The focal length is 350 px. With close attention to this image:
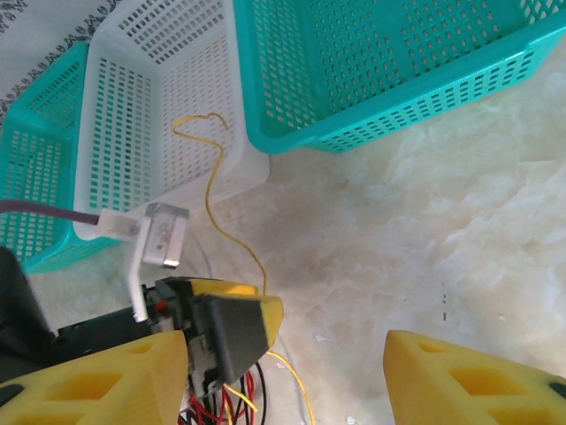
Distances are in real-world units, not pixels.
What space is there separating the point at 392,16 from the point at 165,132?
34.8 centimetres

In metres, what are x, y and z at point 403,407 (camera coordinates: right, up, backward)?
(0.028, -0.045, -0.081)

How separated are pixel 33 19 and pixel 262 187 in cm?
48.8

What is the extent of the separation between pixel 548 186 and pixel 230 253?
0.313 m

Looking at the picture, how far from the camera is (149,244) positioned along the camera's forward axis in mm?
221

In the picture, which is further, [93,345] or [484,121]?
[484,121]

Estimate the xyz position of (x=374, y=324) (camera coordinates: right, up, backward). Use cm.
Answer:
(8.1, -9.6, -30.8)

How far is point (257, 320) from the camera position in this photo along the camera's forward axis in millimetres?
239

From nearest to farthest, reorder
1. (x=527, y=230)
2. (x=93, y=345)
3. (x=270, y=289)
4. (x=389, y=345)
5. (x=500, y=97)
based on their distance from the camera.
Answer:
(x=389, y=345), (x=93, y=345), (x=527, y=230), (x=500, y=97), (x=270, y=289)

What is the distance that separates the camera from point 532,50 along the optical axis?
208 mm

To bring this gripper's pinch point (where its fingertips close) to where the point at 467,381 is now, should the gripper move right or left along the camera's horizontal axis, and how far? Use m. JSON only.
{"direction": "right", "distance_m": 0.038}

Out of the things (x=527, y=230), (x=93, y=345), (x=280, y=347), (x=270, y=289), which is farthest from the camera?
(x=270, y=289)

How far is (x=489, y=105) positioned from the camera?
0.987ft

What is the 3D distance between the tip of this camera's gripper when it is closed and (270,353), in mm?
275

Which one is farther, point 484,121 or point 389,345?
point 484,121

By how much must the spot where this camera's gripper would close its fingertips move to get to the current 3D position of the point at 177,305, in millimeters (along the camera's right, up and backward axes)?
(-71, -24, -138)

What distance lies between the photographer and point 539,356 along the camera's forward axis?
0.243m

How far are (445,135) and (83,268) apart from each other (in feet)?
1.861

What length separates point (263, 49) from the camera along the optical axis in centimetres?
34.2

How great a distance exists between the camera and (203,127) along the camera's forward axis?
1.589ft

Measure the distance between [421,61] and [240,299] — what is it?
0.287 m

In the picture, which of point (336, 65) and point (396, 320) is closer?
point (396, 320)

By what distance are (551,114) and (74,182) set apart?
50.9 cm

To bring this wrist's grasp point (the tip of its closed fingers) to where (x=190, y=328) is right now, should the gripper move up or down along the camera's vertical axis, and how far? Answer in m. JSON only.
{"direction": "down", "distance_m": 0.039}

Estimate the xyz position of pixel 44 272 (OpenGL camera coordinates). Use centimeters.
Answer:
(-41.2, -9.7, -59.5)

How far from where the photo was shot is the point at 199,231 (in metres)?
0.450

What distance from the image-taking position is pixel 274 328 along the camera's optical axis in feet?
0.818
